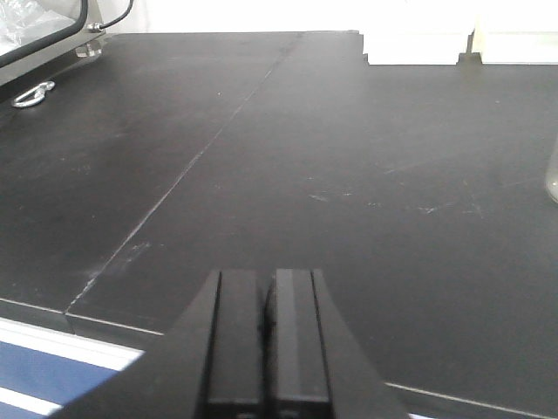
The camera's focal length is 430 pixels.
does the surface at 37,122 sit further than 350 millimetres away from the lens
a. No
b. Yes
b.
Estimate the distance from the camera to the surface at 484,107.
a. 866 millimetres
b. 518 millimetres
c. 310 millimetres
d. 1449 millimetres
b.
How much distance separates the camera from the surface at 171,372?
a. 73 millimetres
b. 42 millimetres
a.
